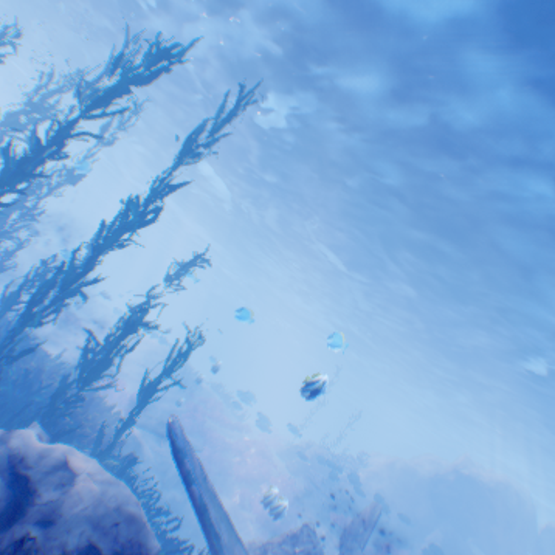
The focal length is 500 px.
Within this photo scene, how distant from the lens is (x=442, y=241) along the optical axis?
62.0ft

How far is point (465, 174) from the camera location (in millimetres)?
14559

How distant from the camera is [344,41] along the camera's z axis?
1343 centimetres

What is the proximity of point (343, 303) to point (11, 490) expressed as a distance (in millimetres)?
31077

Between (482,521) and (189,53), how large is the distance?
28.6 meters

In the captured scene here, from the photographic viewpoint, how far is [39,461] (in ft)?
21.2

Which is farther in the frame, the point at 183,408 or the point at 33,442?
the point at 183,408

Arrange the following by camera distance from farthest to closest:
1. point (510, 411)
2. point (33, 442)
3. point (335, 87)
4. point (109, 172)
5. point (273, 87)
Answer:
1. point (109, 172)
2. point (510, 411)
3. point (273, 87)
4. point (335, 87)
5. point (33, 442)

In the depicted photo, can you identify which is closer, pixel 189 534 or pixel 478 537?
pixel 189 534

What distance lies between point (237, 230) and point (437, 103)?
27.6 m

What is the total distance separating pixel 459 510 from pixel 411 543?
440 centimetres

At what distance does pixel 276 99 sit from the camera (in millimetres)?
18721

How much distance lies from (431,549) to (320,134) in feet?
60.4

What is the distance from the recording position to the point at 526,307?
18.7 meters

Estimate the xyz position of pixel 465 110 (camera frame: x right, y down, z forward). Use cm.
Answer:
(503, -444, 1240)

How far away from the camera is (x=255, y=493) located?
957 inches

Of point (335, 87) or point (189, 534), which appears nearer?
point (335, 87)

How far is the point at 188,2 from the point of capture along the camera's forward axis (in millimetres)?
17354

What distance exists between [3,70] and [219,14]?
4150cm

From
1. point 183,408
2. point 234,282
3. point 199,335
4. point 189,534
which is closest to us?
point 199,335

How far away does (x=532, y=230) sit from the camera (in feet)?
47.7

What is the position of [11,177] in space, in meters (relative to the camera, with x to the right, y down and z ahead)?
(-4.38, -1.72, 8.82)

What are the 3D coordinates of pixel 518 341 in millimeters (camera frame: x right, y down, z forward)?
(11068, 2900, 21715)
